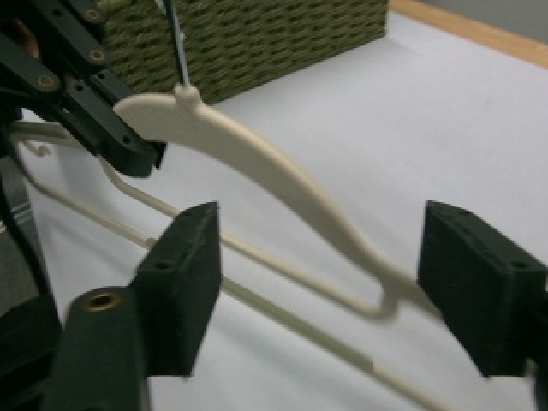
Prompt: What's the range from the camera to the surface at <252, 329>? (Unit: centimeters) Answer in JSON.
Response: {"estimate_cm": 22.4}

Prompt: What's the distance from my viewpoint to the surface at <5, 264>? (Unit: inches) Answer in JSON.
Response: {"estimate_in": 45.4}

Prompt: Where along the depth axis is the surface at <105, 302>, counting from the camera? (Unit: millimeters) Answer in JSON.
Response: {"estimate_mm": 72}

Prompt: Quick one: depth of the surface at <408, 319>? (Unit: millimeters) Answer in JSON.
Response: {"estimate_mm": 216}

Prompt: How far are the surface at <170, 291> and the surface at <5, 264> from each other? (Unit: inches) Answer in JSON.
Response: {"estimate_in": 53.1}

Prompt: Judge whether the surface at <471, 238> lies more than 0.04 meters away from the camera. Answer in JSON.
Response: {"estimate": true}

